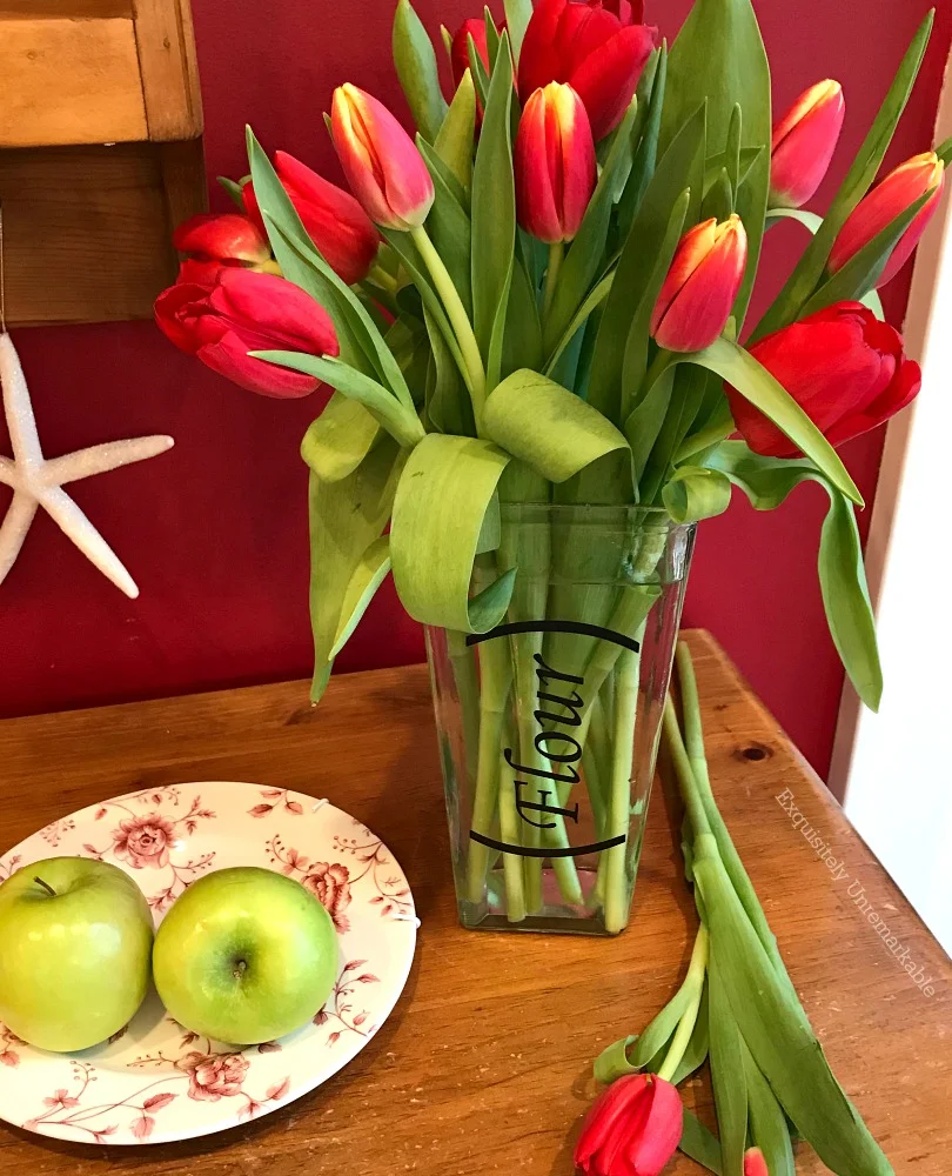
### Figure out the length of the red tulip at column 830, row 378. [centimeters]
6.7 centimetres

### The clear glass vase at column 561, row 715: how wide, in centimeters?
10.5 centimetres

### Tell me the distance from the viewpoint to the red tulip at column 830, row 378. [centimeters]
55.6 centimetres

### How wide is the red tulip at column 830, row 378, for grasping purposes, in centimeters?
4.7 centimetres

